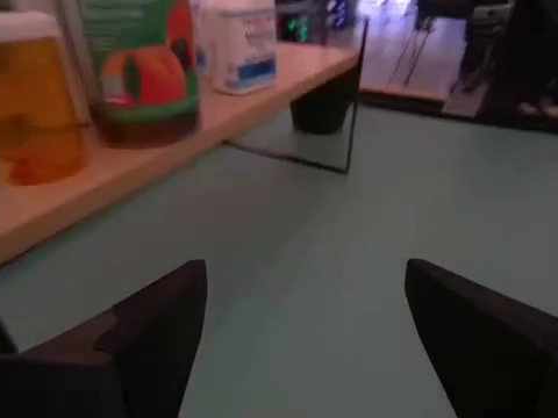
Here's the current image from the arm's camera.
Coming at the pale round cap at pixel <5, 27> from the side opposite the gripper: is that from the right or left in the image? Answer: left
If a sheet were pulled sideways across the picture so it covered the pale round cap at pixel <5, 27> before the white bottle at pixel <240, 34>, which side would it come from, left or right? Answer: left
